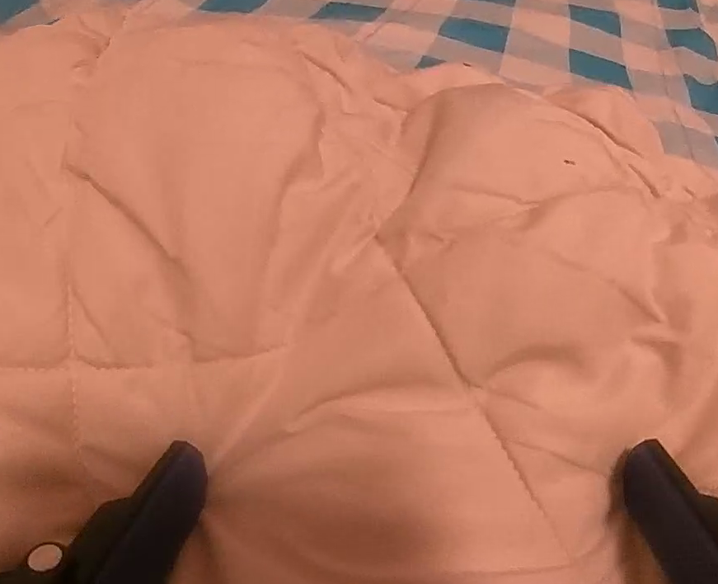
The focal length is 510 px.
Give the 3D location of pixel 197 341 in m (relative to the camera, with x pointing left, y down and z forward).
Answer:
(0.039, 0.011, 0.117)

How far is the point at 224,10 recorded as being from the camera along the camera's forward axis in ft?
1.292

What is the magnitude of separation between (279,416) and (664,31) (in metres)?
0.541

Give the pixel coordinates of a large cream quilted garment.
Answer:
[329,270]

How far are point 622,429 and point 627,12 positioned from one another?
1.716 feet

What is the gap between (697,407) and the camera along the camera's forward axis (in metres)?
0.101

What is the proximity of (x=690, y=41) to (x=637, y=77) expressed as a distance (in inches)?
5.42

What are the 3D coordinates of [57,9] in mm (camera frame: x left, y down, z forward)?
(293, -266, 361)

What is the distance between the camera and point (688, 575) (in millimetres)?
64

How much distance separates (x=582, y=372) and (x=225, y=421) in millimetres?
82

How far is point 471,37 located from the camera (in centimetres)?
37.1

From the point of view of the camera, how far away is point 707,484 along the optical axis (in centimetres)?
9.5

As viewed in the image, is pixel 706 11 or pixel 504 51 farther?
pixel 706 11

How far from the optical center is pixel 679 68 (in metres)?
0.364

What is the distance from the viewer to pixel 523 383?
10.5 cm

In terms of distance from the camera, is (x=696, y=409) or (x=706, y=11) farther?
(x=706, y=11)

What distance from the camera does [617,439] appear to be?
0.324 ft

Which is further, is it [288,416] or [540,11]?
[540,11]
